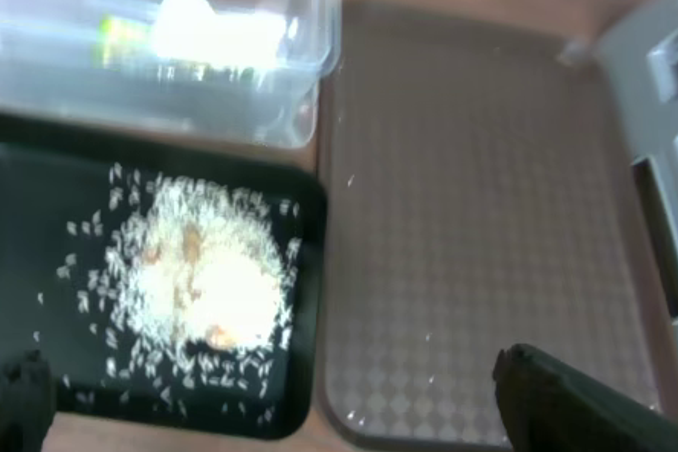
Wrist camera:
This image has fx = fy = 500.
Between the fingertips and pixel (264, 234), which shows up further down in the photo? the fingertips
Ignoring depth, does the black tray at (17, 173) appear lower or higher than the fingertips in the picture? higher
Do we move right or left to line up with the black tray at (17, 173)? left
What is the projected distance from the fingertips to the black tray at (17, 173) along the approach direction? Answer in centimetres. approx. 26.9 centimetres
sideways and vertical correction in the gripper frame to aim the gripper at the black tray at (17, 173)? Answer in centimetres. left by 18.9 centimetres, down by 7.4 centimetres
